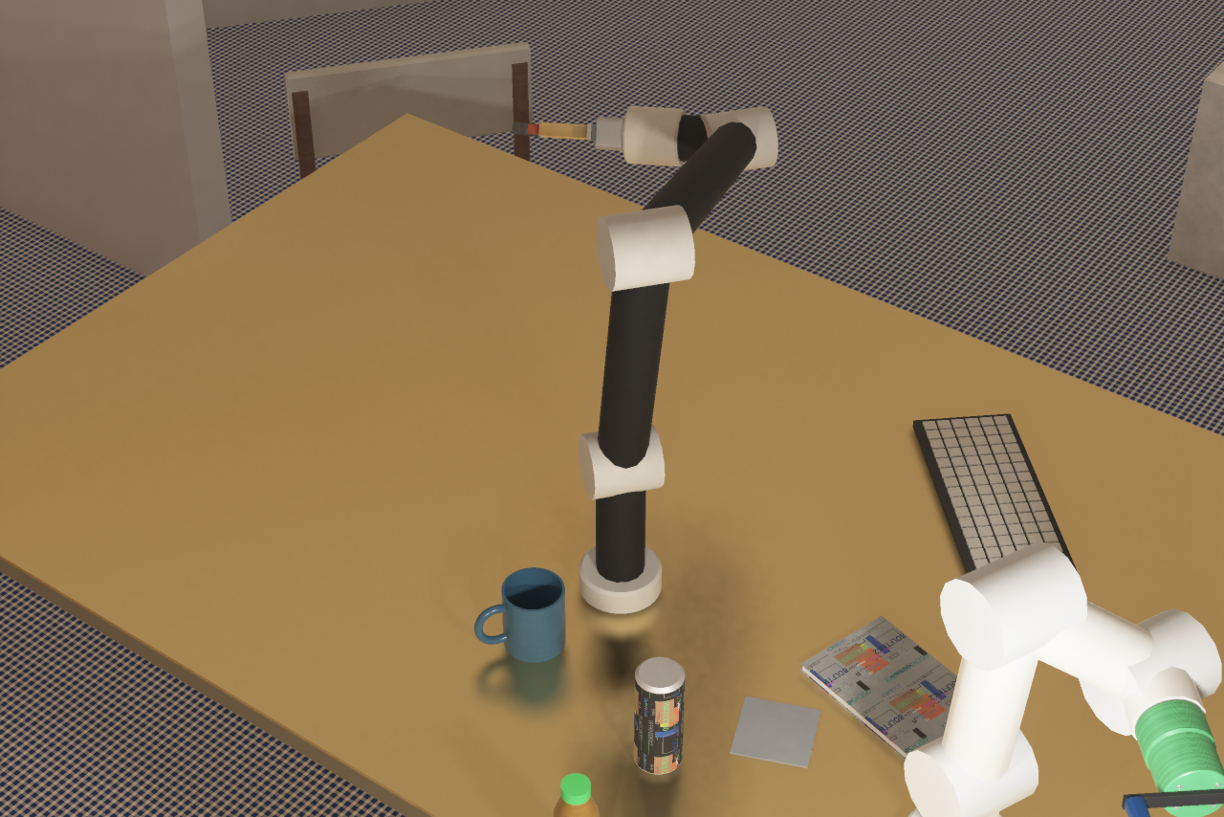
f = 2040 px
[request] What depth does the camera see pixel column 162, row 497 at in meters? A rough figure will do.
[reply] 2.6
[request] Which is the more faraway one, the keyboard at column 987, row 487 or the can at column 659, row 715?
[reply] keyboard
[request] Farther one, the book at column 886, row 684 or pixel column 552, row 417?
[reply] pixel column 552, row 417
